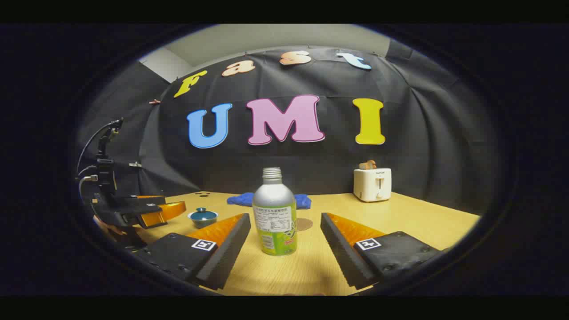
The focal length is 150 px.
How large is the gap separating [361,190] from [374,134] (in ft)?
1.065

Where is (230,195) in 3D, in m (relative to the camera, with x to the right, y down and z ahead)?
(-0.301, 0.195, 0.711)

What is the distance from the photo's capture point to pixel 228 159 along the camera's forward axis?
70.3 cm

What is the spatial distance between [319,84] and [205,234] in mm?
773

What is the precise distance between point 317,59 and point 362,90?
331 mm

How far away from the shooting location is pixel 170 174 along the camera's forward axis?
25.17 inches

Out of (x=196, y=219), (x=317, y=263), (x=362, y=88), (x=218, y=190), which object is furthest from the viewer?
(x=218, y=190)

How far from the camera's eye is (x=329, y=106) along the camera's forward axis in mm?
608

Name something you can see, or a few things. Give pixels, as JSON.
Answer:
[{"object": "water bottle", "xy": [275, 214]}]

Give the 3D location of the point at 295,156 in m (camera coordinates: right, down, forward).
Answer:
(0.050, -0.043, 0.667)

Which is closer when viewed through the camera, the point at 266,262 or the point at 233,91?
the point at 266,262

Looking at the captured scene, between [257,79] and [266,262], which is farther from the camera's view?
[257,79]

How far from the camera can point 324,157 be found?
65.3 centimetres

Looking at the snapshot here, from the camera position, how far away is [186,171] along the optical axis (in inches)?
28.28

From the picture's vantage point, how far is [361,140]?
1.972 feet

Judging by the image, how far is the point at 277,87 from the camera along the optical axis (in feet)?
2.051

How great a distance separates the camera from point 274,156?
678 millimetres

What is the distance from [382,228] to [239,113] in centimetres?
78.5
